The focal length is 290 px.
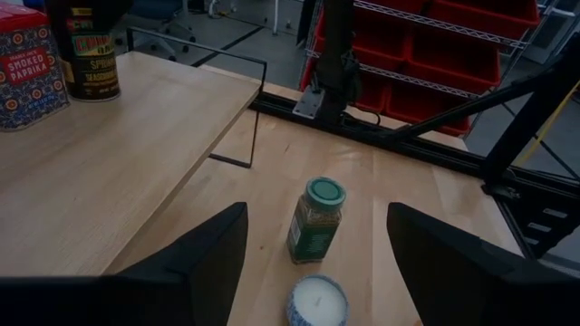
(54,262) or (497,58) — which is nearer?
(54,262)

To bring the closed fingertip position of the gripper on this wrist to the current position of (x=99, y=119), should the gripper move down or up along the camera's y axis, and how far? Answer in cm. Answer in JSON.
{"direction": "up", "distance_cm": 6.2}

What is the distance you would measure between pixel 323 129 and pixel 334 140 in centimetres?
4.2

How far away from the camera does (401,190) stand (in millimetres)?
539

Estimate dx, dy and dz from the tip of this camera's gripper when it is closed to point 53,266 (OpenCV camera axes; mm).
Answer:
(-136, 34, 43)

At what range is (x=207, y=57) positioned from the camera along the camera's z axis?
3073 mm

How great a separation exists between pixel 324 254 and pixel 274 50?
3728mm

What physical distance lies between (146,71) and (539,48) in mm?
5222

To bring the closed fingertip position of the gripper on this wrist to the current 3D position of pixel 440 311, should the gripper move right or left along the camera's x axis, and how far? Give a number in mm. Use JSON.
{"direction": "right", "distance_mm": 29}

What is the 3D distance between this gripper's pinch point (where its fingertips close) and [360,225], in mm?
352

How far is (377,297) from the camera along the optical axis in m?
0.350

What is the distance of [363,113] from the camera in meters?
0.778

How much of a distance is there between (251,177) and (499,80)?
1893 mm

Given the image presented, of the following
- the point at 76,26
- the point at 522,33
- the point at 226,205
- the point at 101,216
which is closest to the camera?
the point at 101,216

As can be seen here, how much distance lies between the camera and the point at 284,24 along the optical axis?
15.784ft

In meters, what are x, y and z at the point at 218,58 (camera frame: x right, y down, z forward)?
(-0.783, -1.146, 3.124)

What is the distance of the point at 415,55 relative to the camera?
1.870 metres

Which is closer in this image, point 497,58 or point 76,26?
point 76,26

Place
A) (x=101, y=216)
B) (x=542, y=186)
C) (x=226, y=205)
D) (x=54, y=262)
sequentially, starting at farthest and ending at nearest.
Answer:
(x=542, y=186), (x=226, y=205), (x=101, y=216), (x=54, y=262)

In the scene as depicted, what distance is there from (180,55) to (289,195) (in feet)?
9.747

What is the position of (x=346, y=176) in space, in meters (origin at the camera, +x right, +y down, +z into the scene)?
(0.100, 0.019, 0.539)

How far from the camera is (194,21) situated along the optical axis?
157.97 inches

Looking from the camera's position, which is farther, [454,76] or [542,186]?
[454,76]

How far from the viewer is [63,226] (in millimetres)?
173

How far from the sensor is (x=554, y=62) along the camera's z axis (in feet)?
1.665

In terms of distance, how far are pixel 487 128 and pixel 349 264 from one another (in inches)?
121.47

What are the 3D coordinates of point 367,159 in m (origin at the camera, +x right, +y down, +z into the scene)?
(0.154, -0.012, 0.599)
